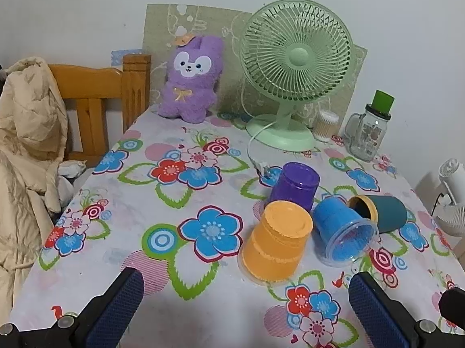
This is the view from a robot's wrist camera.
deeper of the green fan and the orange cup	The green fan
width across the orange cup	0.057 meters
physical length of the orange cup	0.092 meters
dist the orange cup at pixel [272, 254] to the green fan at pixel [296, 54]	0.339 meters
